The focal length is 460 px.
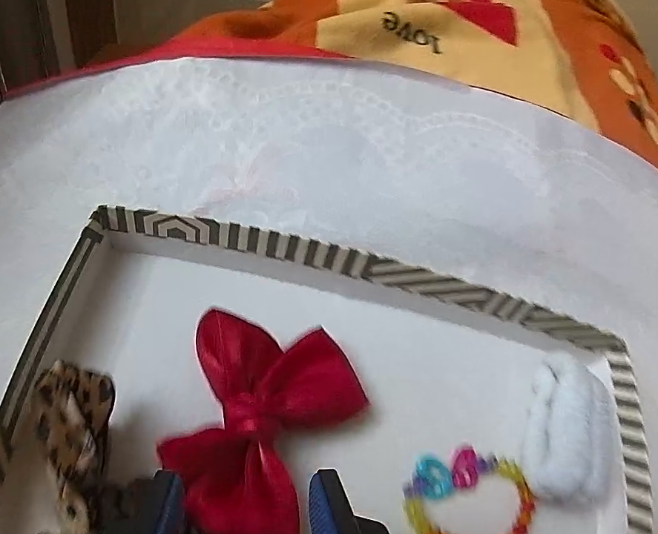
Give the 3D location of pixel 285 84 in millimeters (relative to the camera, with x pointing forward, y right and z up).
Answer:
(301, -25, 128)

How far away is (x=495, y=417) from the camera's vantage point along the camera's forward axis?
0.763ft

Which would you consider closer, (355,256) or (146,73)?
(355,256)

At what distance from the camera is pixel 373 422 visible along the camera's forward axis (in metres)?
0.213

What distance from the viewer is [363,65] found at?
1.048 feet

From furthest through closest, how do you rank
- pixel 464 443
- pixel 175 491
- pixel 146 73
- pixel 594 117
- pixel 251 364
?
pixel 594 117 > pixel 146 73 > pixel 464 443 > pixel 251 364 > pixel 175 491

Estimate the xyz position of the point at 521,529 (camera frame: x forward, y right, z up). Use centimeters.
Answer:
(19.3, 10.6, -12.6)

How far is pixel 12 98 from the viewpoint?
0.296 metres

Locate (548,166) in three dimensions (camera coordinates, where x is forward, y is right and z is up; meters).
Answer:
(0.323, 0.172, 0.085)

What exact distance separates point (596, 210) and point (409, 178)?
6.62 inches

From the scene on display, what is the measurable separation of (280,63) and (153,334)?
0.210 m

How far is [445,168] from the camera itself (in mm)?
304

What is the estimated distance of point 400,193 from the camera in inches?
11.47

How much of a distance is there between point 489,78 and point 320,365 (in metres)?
0.284

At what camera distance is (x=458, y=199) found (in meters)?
0.299

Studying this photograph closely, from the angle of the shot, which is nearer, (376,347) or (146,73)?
(376,347)

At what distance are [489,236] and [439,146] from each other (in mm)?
70

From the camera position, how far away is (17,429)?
0.150m

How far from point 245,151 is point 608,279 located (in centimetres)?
28.6

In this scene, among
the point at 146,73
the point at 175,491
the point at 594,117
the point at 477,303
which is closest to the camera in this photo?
the point at 175,491

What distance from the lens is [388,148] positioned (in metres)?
0.301

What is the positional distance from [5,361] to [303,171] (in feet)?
0.670
